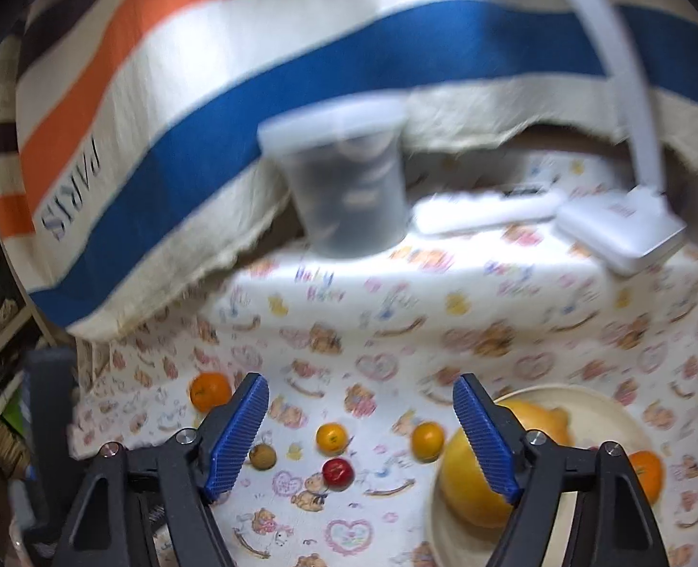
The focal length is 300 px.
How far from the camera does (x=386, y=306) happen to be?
19.5 cm

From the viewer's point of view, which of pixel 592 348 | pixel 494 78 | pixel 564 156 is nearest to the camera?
pixel 494 78

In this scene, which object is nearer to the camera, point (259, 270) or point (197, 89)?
point (197, 89)

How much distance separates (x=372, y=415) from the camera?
24.5 centimetres

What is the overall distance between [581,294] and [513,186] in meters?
0.12

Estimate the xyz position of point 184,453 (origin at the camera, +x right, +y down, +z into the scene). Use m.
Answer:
(-0.045, 0.044, 0.060)

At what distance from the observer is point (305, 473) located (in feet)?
0.69

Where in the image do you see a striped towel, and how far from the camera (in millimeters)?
(217, 119), 162 millimeters

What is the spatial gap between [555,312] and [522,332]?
0.03 metres

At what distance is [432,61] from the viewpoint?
0.468ft

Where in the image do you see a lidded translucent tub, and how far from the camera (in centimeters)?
(346,186), 17.6 centimeters

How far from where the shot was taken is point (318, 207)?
190mm

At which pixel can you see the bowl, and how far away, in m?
(596, 407), 0.165 m

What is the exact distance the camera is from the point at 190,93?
143mm

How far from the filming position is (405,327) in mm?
201

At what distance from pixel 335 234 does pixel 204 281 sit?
0.13 m

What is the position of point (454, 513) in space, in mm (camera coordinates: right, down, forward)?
(71, 158, 148)

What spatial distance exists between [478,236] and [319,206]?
11.2 centimetres

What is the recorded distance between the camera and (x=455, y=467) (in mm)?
134

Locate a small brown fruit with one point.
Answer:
(263, 455)

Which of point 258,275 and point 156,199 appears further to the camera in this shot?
point 258,275
